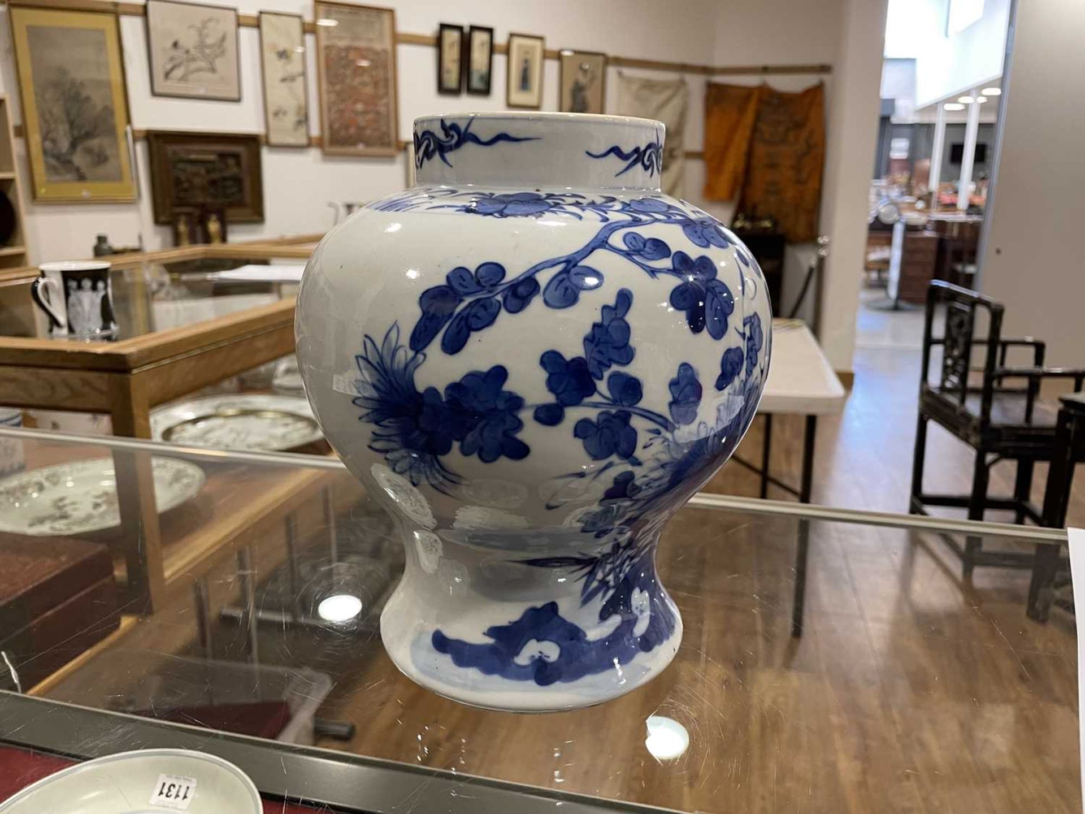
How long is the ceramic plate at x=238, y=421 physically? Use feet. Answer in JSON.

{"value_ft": 0.9}

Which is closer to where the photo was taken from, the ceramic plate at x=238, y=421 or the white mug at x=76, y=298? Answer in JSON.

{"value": "white mug"}

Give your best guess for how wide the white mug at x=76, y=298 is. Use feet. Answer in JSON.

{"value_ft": 0.3}

